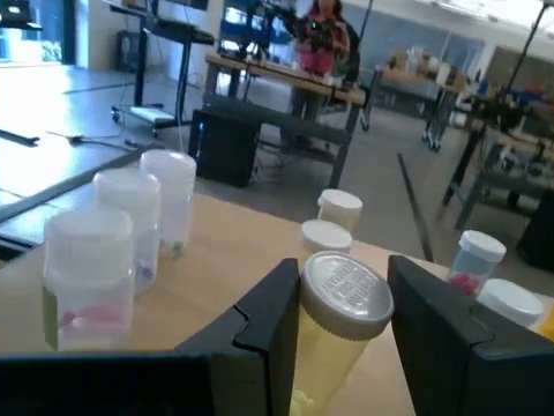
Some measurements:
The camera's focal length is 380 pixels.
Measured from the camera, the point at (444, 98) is 13.8 ft away.
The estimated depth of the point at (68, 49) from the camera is 15.0 ft.
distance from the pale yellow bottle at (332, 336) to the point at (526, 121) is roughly 12.5 ft
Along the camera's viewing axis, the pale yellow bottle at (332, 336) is 0.3 ft out.
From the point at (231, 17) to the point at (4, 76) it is 7.6 ft.
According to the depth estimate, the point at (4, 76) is 12.7 ft from the camera.
